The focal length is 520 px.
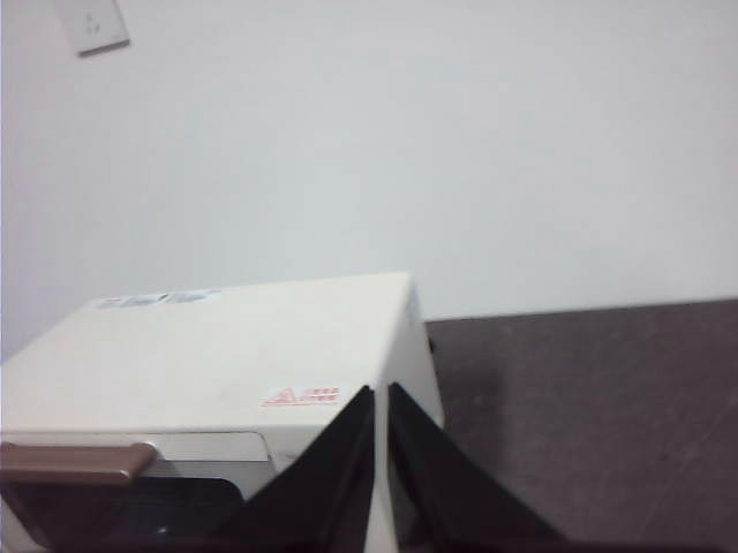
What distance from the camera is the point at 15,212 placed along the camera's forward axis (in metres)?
0.83

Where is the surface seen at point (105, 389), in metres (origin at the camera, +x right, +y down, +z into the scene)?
(-0.200, 0.085, 0.384)

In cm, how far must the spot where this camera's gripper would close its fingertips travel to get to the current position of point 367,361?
22.8

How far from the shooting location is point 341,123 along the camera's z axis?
26.91 inches

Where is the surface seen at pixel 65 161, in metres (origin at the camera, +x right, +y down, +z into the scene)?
(-0.466, -0.169, 0.778)

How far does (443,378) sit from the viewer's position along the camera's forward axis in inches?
25.66

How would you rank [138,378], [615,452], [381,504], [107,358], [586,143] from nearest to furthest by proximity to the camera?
[381,504], [138,378], [107,358], [615,452], [586,143]

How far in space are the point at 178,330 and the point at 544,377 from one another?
411 millimetres

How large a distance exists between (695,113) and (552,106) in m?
0.16

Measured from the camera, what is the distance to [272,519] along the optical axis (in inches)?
2.76

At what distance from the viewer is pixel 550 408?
566 millimetres

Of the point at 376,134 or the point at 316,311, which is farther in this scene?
the point at 376,134

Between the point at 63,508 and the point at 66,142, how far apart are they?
21.24 inches

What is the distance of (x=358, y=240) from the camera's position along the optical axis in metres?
0.75

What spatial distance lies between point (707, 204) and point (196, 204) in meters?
0.69

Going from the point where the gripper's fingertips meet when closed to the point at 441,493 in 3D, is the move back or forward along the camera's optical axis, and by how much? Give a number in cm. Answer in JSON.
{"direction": "back", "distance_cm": 4.8}

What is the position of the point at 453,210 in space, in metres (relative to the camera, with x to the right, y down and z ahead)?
(0.103, -0.088, 0.707)

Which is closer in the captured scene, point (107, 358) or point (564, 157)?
point (107, 358)

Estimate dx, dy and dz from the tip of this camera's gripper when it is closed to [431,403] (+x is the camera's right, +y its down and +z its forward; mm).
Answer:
(49, 90, 360)

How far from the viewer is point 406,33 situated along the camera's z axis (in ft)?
2.05

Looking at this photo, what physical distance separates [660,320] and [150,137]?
0.73m

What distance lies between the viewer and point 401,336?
0.40 meters

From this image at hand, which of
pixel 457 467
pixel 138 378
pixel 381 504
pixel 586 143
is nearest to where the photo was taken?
pixel 457 467

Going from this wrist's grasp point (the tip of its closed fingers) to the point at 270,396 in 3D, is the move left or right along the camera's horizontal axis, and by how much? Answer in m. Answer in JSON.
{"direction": "left", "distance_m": 0.070}

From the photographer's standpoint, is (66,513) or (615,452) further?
(615,452)

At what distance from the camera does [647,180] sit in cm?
64.4

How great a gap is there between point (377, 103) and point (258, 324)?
1.191 ft
